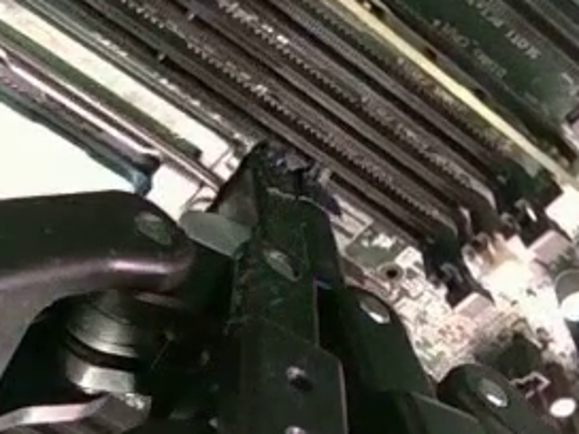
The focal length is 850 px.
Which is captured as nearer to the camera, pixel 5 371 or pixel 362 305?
pixel 5 371

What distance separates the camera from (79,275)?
0.095 meters

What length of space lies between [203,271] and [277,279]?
0.035ft

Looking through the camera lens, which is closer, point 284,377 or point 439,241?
point 284,377

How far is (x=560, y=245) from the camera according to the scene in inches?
6.61

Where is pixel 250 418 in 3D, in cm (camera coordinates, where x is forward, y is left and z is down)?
(8.1, 0.4, 1.9)

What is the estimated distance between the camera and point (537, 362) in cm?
20.4

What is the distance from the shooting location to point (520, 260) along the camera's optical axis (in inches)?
6.72

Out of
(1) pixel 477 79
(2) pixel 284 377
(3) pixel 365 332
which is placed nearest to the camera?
(2) pixel 284 377

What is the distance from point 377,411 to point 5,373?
4.5cm

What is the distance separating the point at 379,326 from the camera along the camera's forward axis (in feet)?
0.395

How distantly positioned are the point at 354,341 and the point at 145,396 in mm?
29

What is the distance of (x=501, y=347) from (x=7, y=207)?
144 millimetres

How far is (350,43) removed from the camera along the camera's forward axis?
0.161 m

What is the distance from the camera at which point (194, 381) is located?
0.104 meters

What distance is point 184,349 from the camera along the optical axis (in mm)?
111

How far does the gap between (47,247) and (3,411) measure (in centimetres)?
2.1

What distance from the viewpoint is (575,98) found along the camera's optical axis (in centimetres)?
17.0

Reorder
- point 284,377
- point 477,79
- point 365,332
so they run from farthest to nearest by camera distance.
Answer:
point 477,79 → point 365,332 → point 284,377

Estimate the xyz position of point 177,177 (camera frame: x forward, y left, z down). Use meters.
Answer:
(0.173, 0.023, -0.008)

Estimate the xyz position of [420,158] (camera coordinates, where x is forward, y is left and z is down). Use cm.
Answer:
(17.5, -2.6, -1.2)

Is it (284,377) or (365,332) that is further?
(365,332)

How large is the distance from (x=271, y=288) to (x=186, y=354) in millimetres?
14
